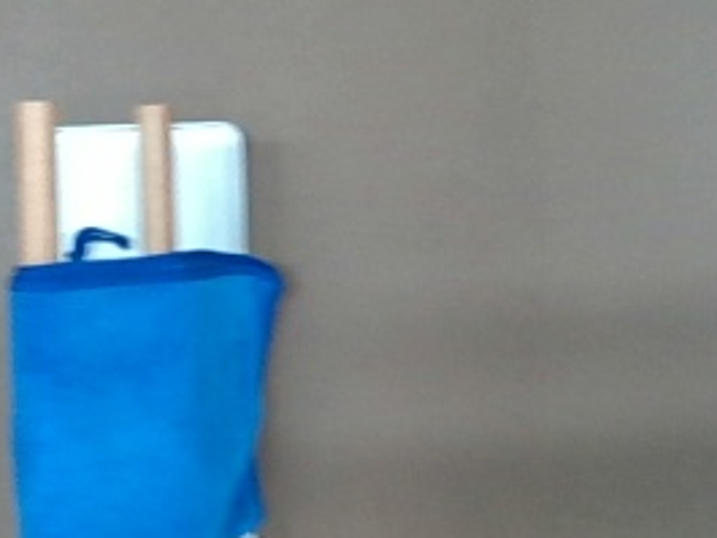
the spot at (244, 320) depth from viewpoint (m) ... 0.474
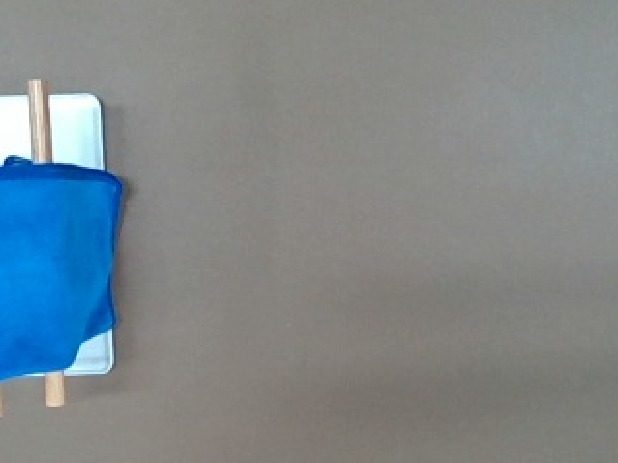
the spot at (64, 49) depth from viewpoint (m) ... 0.634
